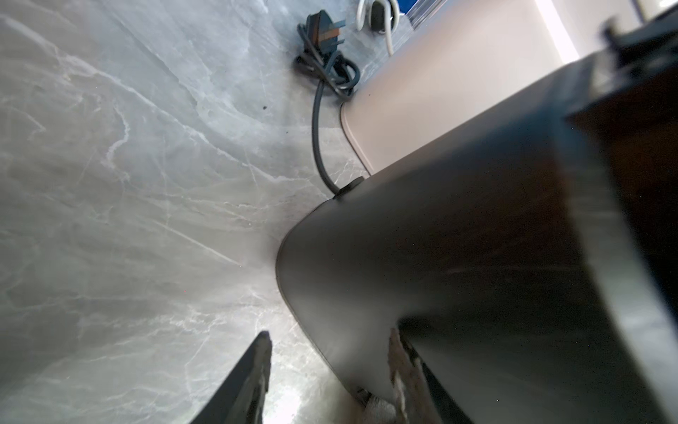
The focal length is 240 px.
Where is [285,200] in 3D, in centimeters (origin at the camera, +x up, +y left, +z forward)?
(0.7, 4.3, 22.2)

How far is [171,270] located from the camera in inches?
6.21

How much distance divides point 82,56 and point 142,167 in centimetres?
8.1

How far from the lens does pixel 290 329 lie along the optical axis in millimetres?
192

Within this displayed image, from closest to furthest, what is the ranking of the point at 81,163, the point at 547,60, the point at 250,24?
the point at 81,163
the point at 547,60
the point at 250,24

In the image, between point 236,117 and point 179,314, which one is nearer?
point 179,314

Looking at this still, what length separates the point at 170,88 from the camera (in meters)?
0.189

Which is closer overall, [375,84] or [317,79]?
[375,84]

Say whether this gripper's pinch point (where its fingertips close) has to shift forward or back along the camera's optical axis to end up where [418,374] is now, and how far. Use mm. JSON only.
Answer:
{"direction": "back", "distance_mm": 26}

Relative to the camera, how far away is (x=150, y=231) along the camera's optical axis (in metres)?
0.157

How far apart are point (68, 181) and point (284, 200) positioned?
0.454 feet

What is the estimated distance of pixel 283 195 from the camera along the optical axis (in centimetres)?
22.2

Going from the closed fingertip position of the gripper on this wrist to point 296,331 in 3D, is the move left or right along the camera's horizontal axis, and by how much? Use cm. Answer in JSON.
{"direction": "left", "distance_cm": 2.9}

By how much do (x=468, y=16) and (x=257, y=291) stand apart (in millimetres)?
256

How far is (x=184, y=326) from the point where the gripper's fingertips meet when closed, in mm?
114

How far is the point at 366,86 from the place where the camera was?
0.267m

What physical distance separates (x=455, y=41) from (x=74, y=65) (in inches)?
10.87

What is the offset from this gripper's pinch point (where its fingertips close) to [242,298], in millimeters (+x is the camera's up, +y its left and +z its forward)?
(-13, 67, 82)

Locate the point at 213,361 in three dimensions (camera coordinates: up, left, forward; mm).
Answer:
(-95, 78, 157)

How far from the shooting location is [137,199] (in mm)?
157

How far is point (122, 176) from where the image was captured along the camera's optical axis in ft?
0.513

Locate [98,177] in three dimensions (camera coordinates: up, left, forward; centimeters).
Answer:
(1.8, 14.7, 14.9)

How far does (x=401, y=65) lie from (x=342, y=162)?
10.8 cm

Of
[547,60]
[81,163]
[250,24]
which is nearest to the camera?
[81,163]

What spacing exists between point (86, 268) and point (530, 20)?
31.7 cm

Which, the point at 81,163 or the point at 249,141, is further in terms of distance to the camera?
the point at 249,141

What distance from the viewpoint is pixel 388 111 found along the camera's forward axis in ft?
0.824
